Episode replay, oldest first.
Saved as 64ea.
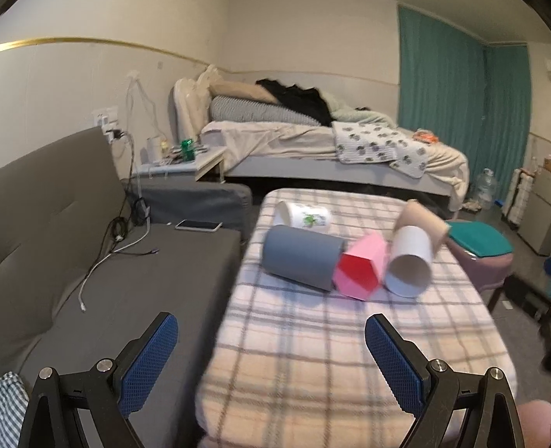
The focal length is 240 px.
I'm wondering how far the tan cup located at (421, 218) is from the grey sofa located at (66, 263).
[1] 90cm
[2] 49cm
1
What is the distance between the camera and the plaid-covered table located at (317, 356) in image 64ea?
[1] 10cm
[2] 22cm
2
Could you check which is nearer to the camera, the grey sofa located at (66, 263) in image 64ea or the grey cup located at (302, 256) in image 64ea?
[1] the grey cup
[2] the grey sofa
1
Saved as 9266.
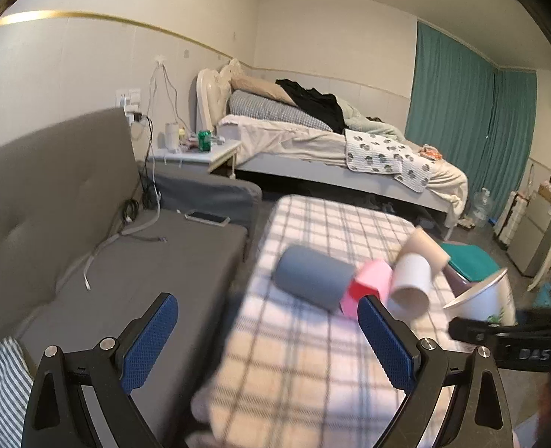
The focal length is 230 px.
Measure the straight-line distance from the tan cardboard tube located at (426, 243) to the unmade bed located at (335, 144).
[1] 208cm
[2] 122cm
2
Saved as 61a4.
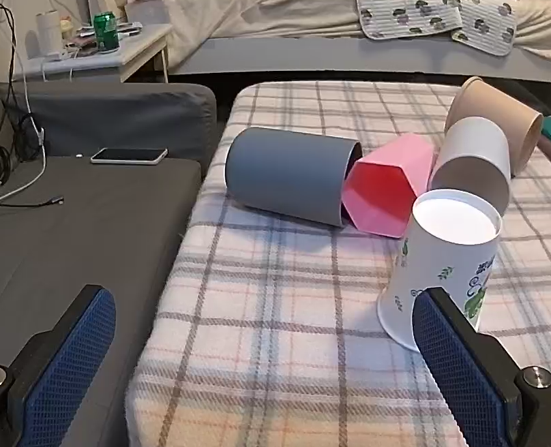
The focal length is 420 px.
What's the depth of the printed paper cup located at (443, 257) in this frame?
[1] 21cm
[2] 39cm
1
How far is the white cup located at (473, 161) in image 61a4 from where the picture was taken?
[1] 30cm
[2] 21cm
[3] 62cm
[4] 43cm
1
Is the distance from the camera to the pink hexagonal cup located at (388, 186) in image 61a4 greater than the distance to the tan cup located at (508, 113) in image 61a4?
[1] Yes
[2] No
2
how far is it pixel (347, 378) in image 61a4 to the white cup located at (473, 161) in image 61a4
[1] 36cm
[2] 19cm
2
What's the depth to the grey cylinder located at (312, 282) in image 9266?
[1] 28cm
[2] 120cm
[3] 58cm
1
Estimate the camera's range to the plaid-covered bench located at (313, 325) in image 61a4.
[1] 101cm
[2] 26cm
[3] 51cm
2
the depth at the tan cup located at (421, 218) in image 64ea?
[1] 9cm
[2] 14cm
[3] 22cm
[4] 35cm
4
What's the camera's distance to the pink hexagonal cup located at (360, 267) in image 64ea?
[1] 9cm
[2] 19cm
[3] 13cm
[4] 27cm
4
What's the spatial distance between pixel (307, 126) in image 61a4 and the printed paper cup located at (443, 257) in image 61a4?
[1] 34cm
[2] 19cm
1
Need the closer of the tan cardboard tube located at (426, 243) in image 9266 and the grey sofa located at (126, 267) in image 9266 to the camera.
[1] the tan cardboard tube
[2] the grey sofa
1
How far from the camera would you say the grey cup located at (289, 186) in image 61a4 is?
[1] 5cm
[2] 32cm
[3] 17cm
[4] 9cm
2
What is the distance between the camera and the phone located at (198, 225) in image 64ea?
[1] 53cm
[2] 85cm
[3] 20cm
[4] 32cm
2
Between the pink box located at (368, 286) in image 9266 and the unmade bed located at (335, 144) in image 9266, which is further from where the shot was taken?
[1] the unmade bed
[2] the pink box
1
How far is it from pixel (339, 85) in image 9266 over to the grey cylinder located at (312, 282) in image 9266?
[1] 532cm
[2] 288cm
2
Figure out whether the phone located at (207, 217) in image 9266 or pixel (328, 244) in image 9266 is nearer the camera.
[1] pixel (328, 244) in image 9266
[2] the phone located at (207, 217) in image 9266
1
